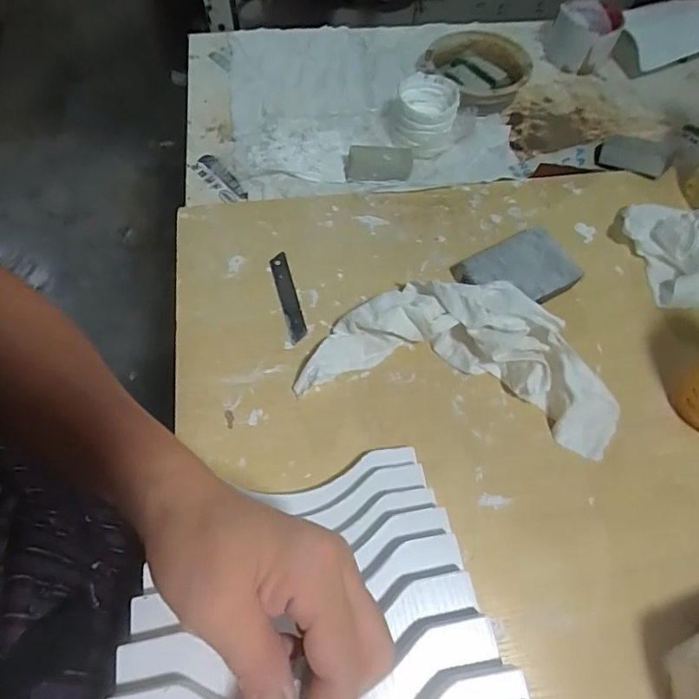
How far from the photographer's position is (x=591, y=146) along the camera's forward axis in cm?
56.6

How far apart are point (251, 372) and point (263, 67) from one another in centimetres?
43.8

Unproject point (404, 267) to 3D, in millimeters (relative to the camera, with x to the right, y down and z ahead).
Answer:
(54, -81, 480)

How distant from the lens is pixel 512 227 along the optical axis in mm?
511

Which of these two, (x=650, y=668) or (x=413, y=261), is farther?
(x=413, y=261)

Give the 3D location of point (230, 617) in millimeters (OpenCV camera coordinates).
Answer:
(-45, 102, 184)

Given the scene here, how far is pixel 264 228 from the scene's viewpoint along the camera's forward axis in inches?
19.42

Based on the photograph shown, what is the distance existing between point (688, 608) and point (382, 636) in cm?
28.4

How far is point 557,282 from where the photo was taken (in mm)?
446

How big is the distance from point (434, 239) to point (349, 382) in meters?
0.179

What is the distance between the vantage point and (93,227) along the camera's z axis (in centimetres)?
158.3

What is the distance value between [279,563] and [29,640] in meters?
0.192

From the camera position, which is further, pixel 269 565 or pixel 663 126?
pixel 663 126

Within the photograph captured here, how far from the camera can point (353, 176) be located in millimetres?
540

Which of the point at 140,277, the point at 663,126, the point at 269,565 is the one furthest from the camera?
the point at 140,277

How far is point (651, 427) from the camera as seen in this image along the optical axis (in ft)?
1.366

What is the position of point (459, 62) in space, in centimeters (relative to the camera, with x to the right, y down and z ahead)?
(14.0, -36.7, 61.9)

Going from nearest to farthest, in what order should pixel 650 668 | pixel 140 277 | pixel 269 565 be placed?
pixel 269 565
pixel 650 668
pixel 140 277

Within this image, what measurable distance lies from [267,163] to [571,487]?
1.448 feet

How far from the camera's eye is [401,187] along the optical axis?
0.527 metres

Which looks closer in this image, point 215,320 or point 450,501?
point 450,501

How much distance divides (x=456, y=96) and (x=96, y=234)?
1.419m

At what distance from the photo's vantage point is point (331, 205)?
19.98 inches
